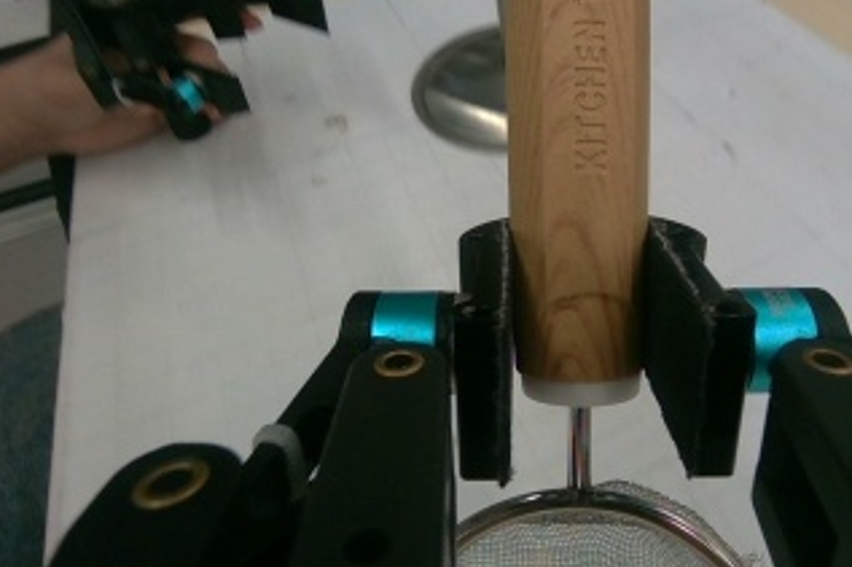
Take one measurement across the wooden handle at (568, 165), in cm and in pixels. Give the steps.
Actual size ≈ 2.2 cm
Edges: (512, 165), (646, 165)
Apparent size = 646 - 512 = 134 px
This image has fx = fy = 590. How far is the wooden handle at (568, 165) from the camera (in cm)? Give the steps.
Distance from the camera = focal length · actual size / apparent size = 590 · 2.2 / 134 = 9.7 cm
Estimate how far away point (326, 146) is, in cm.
38.0
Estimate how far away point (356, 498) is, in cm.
4.8
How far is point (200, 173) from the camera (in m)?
0.373
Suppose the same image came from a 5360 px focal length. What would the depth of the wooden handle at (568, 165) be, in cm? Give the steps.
Distance from the camera = focal length · actual size / apparent size = 5360 · 2.2 / 134 = 88.0 cm
